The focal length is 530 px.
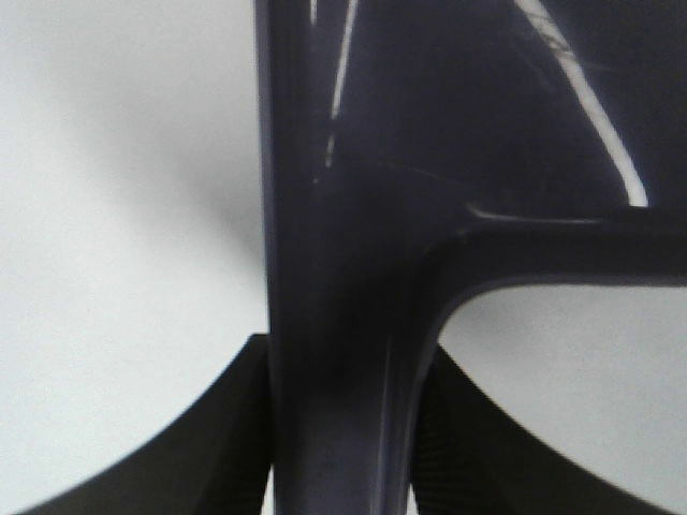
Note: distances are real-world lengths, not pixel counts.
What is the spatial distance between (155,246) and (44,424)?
0.313 feet

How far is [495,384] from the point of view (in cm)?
15.8

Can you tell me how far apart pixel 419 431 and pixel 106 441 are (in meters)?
0.145

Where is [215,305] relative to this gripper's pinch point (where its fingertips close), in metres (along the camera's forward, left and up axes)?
(0.047, 0.040, 0.009)

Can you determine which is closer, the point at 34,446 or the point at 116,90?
the point at 116,90

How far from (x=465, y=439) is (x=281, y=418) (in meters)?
0.053

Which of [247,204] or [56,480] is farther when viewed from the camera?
[56,480]

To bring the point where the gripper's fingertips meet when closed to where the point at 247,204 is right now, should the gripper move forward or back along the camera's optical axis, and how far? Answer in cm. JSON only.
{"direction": "forward", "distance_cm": 3.0}

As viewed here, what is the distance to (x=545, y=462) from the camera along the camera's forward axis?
72 mm

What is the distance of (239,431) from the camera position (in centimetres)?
8.0

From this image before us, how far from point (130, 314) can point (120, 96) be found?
71 millimetres

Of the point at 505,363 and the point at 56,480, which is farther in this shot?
the point at 56,480

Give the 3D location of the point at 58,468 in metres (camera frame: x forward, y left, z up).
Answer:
(0.209, 0.111, -0.092)

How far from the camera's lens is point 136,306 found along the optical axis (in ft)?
0.566

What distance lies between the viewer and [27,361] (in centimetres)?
18.9

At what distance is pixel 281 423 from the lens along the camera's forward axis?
0.118m

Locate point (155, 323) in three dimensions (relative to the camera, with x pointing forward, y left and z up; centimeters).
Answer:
(17.4, 6.1, -2.9)

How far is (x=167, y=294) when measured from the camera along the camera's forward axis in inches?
6.65

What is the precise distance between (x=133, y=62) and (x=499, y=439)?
125mm

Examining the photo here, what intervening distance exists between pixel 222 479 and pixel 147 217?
10.7cm

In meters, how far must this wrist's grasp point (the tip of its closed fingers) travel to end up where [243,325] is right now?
0.057

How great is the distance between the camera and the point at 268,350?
4.19 inches

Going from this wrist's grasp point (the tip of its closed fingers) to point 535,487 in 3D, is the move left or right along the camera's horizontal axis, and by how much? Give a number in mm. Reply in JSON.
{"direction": "right", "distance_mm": 24}

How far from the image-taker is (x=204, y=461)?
0.230ft

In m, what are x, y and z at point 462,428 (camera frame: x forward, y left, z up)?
(0.081, -0.018, -0.029)
